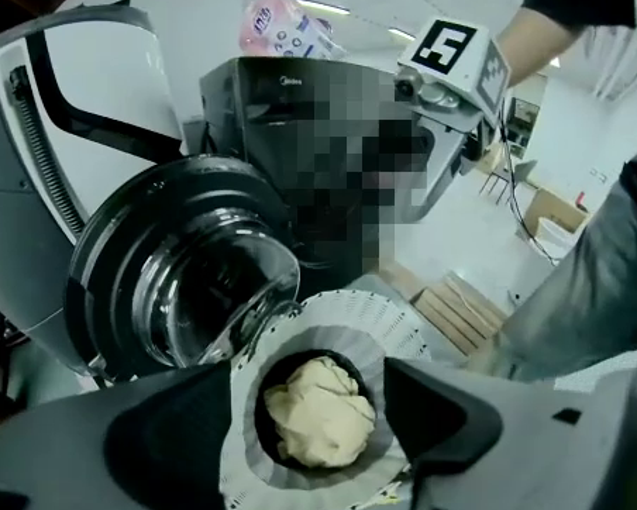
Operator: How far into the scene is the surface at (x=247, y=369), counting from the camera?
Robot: 13.2 inches
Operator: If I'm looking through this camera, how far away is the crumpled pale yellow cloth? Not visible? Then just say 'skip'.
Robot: 17.5 inches
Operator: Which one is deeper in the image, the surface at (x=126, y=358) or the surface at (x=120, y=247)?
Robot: the surface at (x=126, y=358)
